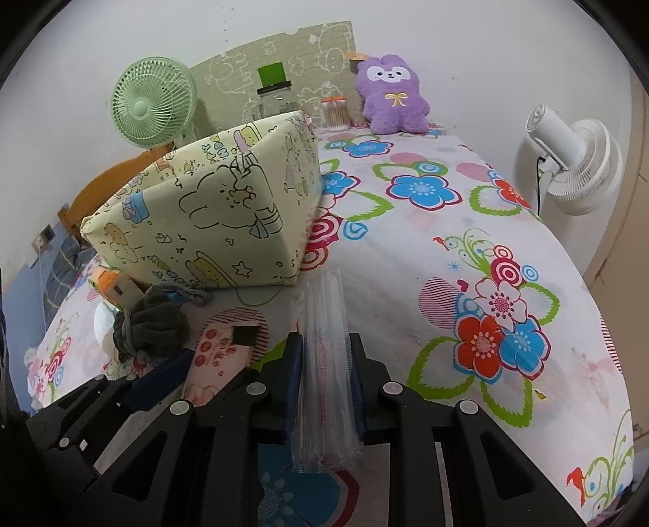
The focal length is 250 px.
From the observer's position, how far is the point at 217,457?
0.151ft

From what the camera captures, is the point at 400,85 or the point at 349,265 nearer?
the point at 349,265

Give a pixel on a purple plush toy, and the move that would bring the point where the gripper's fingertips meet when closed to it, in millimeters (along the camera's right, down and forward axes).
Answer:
(392, 95), offset (132, -384, 242)

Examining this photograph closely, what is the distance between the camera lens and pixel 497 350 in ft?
0.37

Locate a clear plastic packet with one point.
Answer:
(327, 365)

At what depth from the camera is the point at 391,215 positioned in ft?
0.71

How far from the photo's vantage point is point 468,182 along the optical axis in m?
0.24

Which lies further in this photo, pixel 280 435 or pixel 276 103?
pixel 276 103

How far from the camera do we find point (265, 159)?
12.3cm

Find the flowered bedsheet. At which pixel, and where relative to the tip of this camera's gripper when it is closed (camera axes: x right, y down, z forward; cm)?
(426, 260), offset (7.4, -4.9, 4.1)

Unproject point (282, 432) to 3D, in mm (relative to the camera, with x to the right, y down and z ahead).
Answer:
(-12, 46, 63)

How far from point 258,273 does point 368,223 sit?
0.11 m

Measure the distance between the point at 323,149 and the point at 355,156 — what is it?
0.288 feet

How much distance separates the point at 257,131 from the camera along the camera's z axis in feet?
0.73

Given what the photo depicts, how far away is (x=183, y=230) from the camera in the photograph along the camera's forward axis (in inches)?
5.65

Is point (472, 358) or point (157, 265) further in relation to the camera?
point (157, 265)

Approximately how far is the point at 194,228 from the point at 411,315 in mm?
145

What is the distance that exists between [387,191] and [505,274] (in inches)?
5.99

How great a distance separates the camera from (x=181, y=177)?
11.7 centimetres

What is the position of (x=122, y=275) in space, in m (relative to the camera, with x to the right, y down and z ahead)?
(-0.165, -0.002, 0.158)
